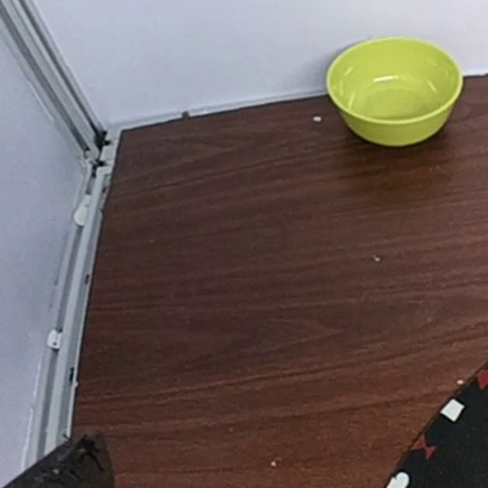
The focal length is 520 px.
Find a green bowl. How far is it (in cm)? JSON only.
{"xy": [392, 87], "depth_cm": 46.3}
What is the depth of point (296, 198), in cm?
42.4
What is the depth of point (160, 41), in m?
0.458
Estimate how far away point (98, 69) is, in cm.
47.5
